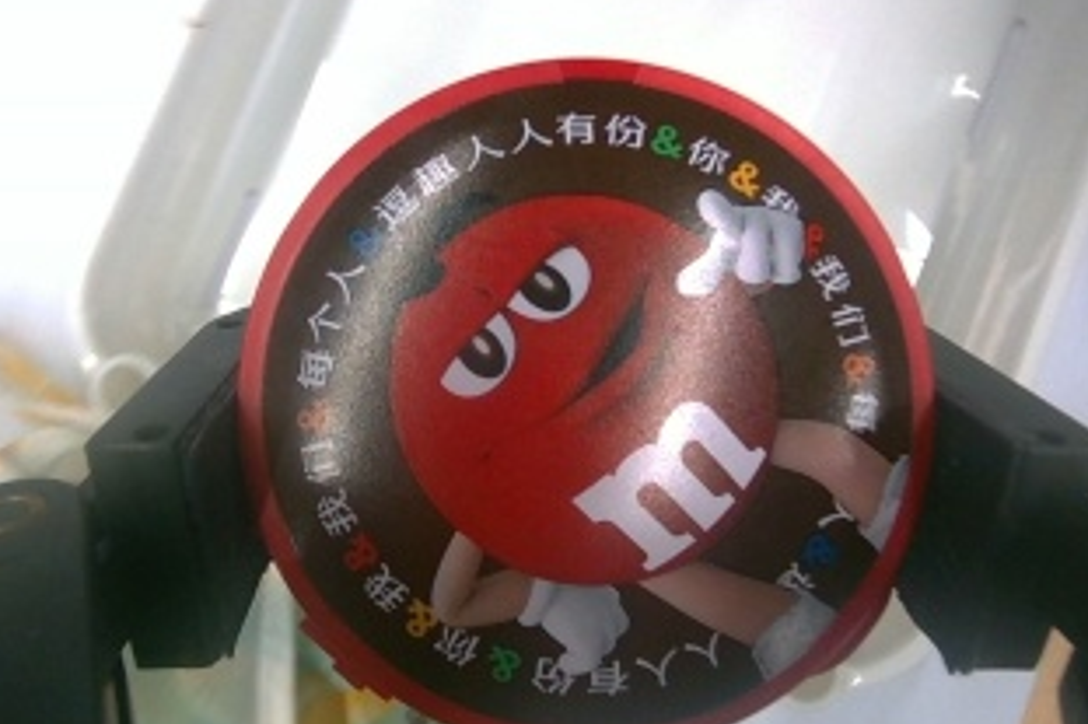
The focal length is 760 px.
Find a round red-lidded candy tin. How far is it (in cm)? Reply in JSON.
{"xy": [585, 386], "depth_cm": 7.9}
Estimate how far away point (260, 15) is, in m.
0.197
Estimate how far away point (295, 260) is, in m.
0.078
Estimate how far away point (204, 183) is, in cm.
20.3
